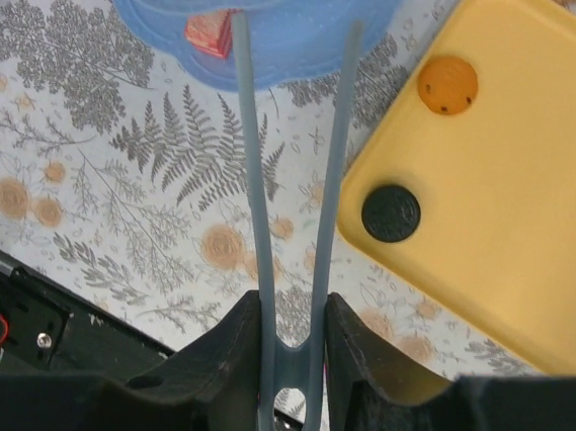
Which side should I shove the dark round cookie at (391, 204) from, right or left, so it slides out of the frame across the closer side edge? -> left
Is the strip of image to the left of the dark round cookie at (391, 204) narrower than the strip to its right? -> no
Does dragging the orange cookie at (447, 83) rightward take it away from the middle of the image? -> yes
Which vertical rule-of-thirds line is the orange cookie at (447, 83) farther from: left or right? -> left
